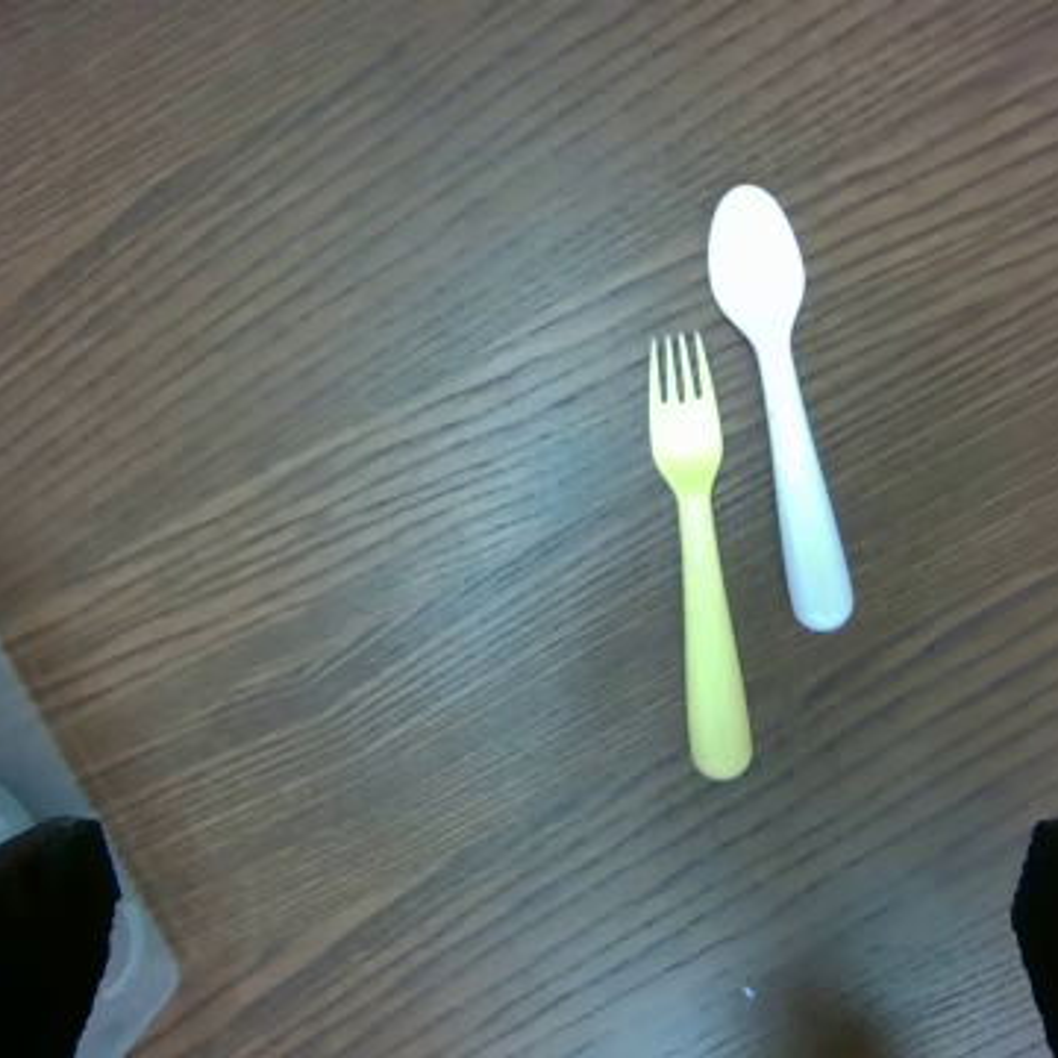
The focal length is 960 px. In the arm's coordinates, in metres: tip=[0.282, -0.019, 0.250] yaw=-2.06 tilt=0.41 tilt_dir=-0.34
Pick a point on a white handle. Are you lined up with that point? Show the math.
White handle: at (809, 527)
Spot straight below the gripper: (598, 605)
Gap right in the picture ≈ 0.075 m
Gap up in the picture ≈ 0.030 m
Picture right, in the arm's axes = (cos(yaw), sin(yaw)) = (cos(-2.06), sin(-2.06)) = (-0.470, -0.883)
Picture up, in the arm's axes = (-sin(yaw), cos(yaw)) = (0.883, -0.470)
Move = gap right × picture right + gap up × picture up = 0.075 × (-0.470, -0.883) + 0.030 × (0.883, -0.470) = (-0.009, -0.080) m
New position = tip + move = (0.282, -0.019) + (-0.009, -0.080) = (0.273, -0.099) m
Distance to move = √((-0.009)² + (-0.080)²) = 0.081 m
Lined up (within 0.02 m)? 0.081 ≥ 0.02, so no
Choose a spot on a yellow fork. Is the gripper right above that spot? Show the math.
Yellow fork: at (686, 421)
Spot straight below the gripper: (598, 605)
Gap right in the picture ≈ 0.031 m
Gap up in the picture ≈ 0.067 m
Picture right, in the arm's axes = (cos(yaw), sin(yaw)) = (cos(-2.06), sin(-2.06)) = (-0.470, -0.883)
Picture up, in the arm's axes = (-sin(yaw), cos(yaw)) = (0.883, -0.470)
Move = gap right × picture right + gap up × picture up = 0.031 × (-0.470, -0.883) + 0.067 × (0.883, -0.470) = (0.045, -0.059) m
New position = tip + move = (0.282, -0.019) + (0.045, -0.059) = (0.327, -0.078) m
Distance to move = √(0.045² + (-0.059)²) = 0.074 m
Lined up (within 0.02 m)? 0.074 ≥ 0.02, so no
